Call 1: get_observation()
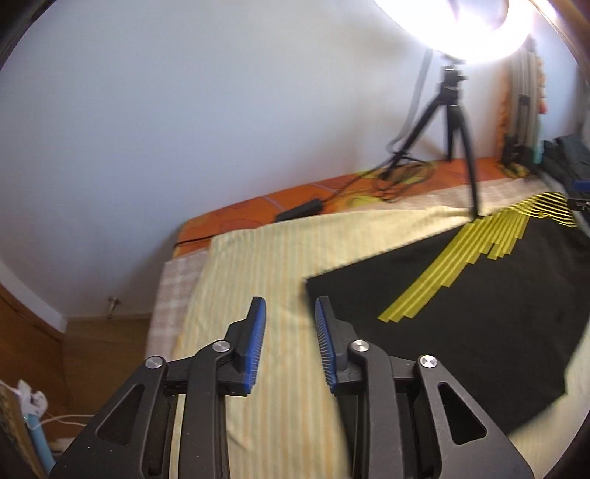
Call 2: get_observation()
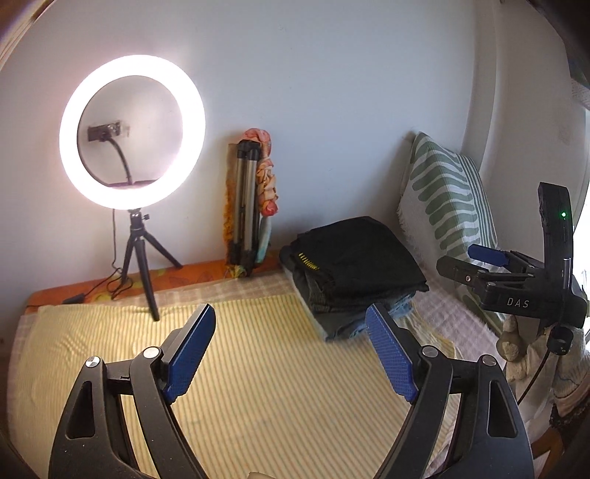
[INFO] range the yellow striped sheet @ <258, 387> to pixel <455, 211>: 71 centimeters
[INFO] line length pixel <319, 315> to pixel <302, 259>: 13 centimeters
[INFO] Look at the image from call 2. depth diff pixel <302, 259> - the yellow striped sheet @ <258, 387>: 17 centimeters
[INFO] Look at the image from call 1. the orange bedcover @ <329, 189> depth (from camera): 33 centimeters
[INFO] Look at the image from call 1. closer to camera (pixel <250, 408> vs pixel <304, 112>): Pixel <250, 408>
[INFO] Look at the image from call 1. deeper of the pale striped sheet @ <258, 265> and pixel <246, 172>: Pixel <246, 172>
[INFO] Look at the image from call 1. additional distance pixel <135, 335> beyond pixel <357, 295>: 44 centimeters
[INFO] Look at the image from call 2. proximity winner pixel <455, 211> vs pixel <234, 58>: Pixel <234, 58>
